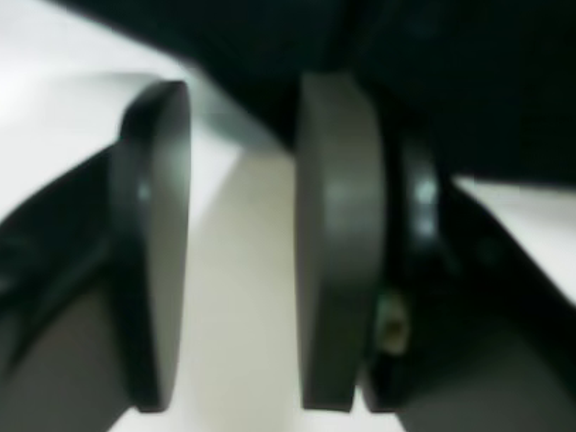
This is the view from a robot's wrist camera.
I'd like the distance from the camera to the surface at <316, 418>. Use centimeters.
Roughly 13.9 cm
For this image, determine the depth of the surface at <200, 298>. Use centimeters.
Roughly 13.1 cm
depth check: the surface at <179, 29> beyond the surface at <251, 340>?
Nope
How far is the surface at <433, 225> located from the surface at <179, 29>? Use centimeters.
Roughly 5.2 cm
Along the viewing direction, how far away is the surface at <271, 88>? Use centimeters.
Roughly 11.8 cm
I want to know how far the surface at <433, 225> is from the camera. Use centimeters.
Roughly 8.6 cm
